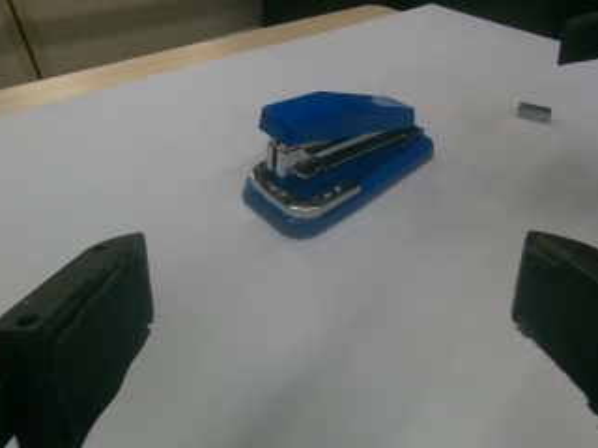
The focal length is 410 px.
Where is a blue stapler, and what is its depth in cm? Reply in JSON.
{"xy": [348, 144], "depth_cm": 23.5}
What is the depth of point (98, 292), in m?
0.070
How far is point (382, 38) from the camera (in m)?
0.452
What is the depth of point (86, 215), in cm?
22.4
